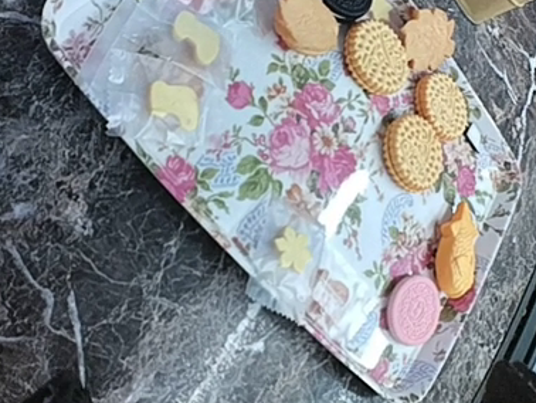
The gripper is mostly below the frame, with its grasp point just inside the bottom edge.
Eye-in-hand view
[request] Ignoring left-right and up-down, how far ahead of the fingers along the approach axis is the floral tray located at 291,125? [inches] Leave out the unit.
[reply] 7.0
